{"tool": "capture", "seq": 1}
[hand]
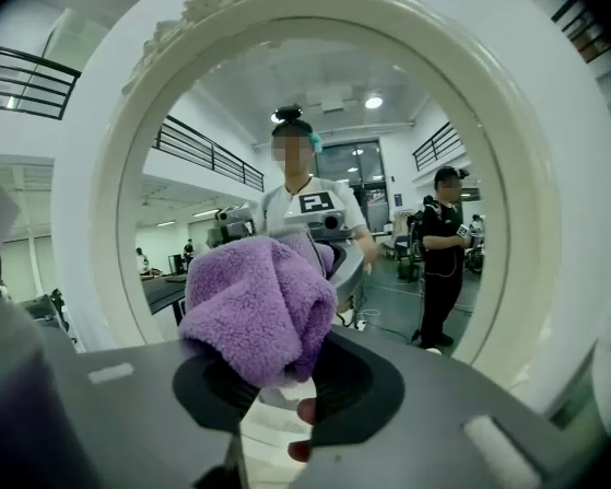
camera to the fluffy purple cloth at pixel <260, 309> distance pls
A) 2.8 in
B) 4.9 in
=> A)
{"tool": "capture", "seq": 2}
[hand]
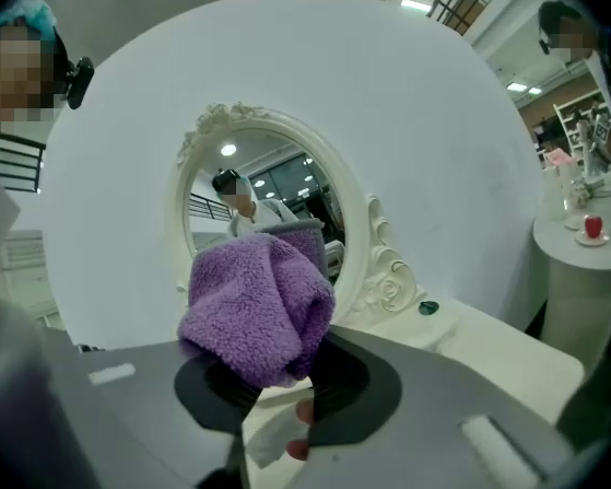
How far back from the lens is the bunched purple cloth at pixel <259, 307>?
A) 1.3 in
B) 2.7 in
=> B)
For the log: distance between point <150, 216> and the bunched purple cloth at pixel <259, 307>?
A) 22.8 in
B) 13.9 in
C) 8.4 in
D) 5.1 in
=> A)
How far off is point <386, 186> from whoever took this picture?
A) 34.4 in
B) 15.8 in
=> B)
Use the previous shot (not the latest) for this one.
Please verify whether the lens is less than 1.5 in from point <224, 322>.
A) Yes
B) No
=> B)
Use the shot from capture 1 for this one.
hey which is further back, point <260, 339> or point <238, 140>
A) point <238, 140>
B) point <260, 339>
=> A)
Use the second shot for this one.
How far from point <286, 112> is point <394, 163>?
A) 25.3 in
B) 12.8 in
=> B)
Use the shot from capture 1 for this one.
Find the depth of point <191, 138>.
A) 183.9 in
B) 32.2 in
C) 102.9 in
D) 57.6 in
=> C)
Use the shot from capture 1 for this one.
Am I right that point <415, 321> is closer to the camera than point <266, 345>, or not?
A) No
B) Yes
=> A)
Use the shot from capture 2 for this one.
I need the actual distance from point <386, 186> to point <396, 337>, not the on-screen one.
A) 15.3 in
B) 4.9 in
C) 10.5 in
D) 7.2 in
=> A)
